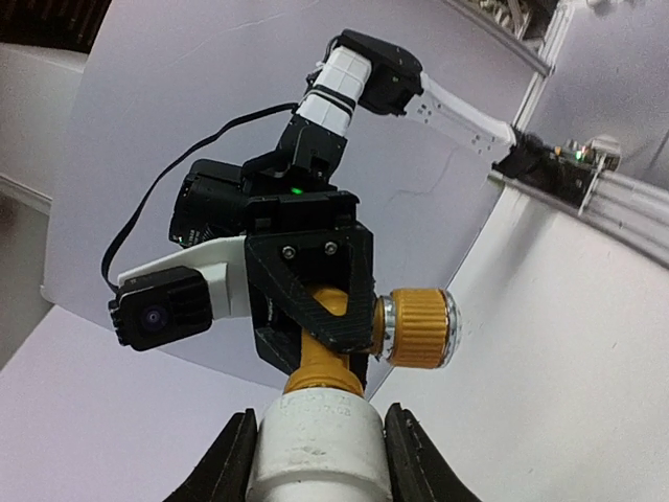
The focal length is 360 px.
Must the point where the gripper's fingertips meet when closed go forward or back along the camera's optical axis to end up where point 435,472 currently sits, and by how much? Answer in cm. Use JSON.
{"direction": "back", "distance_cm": 3.2}

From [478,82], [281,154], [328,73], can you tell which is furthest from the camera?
[478,82]

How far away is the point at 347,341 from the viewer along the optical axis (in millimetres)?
121

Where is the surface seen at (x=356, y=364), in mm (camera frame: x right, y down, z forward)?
(13, 51, 147)

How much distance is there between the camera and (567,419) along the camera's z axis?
384 mm

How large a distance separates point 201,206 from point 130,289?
4.01 inches

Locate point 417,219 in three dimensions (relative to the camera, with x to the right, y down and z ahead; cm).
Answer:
(20.5, -5.7, 77.8)

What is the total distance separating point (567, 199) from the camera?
524 mm

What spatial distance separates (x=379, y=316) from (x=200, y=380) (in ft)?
2.702

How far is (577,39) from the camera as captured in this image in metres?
0.568

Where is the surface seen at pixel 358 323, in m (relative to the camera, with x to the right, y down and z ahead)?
(0.012, 0.029, 0.130)

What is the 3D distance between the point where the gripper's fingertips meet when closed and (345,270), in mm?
88

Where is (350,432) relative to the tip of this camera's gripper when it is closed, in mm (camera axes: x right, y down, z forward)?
(6, -6, -16)

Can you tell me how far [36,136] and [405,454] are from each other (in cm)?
161.5

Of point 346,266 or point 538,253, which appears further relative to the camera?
point 538,253

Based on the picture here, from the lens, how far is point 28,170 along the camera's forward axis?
3.599 feet

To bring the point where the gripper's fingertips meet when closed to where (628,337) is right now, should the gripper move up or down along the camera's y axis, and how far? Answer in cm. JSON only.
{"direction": "down", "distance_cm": 7.2}

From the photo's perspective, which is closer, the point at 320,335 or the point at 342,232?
the point at 320,335

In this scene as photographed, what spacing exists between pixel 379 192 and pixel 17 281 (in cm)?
103.7

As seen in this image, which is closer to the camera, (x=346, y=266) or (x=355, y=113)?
(x=346, y=266)

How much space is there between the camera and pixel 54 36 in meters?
1.435

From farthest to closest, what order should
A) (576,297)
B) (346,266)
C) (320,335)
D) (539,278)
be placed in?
(539,278) > (576,297) > (346,266) > (320,335)

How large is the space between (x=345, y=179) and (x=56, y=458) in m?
0.804

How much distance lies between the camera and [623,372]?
333mm

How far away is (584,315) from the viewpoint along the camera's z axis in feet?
1.408

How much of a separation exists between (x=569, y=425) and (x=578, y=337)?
13.1 centimetres

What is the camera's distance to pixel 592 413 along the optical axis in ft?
1.151
